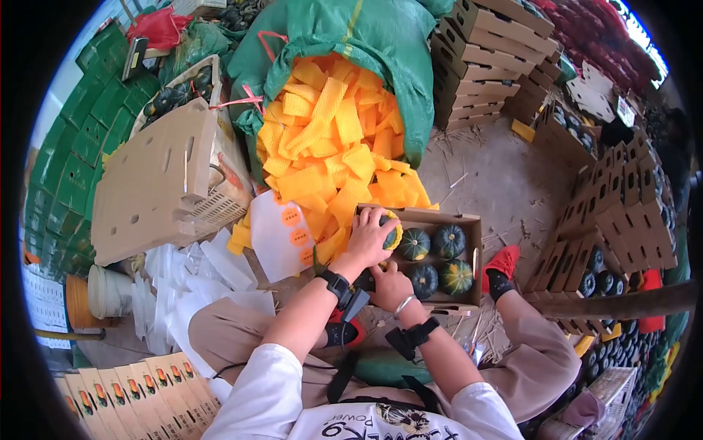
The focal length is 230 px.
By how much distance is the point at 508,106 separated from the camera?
0.748 m

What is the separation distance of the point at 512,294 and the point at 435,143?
1.989 ft

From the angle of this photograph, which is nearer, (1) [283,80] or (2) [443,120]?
(1) [283,80]

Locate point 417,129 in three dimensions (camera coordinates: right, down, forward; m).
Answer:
(0.143, -0.260, 0.536)

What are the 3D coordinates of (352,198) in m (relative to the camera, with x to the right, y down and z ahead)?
(-0.029, -0.081, 0.595)

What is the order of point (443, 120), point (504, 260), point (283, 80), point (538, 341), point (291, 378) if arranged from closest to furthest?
point (291, 378) < point (538, 341) < point (283, 80) < point (504, 260) < point (443, 120)

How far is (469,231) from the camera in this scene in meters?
0.522

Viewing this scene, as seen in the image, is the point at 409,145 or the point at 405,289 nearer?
the point at 405,289

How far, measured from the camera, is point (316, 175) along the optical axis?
57.6 cm

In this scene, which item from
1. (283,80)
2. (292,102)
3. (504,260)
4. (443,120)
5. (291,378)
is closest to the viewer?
(291,378)

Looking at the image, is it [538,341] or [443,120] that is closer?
[538,341]

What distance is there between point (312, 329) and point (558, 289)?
0.688 metres

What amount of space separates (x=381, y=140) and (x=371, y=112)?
0.094 metres

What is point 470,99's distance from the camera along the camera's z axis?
65.4 cm

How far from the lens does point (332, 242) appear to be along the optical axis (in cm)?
60.5

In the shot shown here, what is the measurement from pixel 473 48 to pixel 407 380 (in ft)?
2.967

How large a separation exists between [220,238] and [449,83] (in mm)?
988

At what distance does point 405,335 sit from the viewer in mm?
370

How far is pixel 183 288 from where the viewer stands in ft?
2.038

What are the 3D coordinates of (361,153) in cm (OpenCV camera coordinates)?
(-0.4, -18.5, 53.1)

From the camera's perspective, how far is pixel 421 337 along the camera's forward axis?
0.344 metres

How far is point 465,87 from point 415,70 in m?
0.250

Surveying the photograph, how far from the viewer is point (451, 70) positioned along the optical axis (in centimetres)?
57.0
